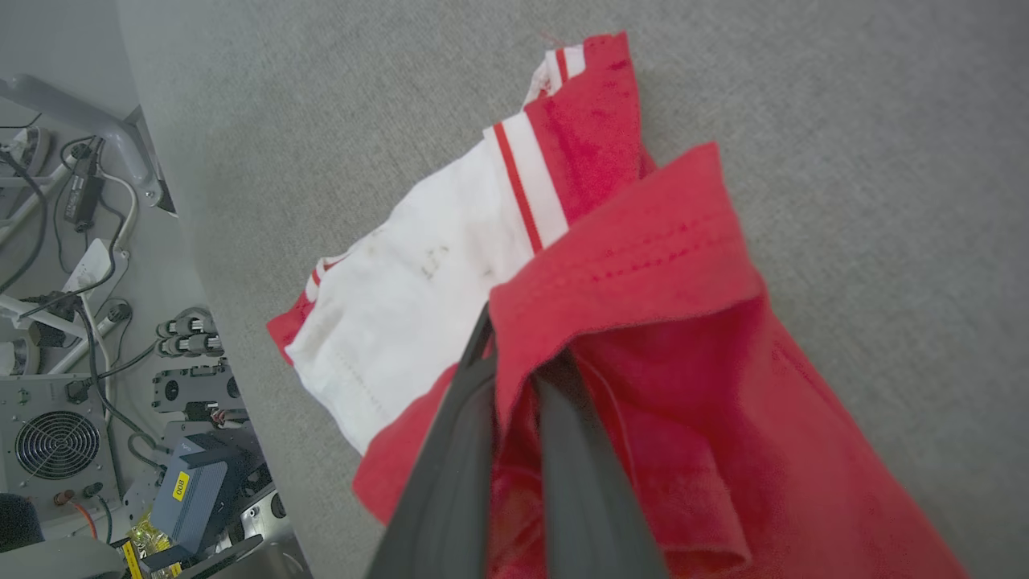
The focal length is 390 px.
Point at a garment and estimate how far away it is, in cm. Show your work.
Position in the image: (391, 300)
Endpoints: (307, 389), (632, 72)
Span in the image = sqrt((632 - 307)^2 + (389 - 72)^2) = 454 px
Real span ≈ 17.4 cm
Depth = focal length * real span / span in the image = 390 * 17.4 / 454 = 14.9 cm
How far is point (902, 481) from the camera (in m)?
0.112
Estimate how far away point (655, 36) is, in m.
0.161
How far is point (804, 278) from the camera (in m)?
0.129
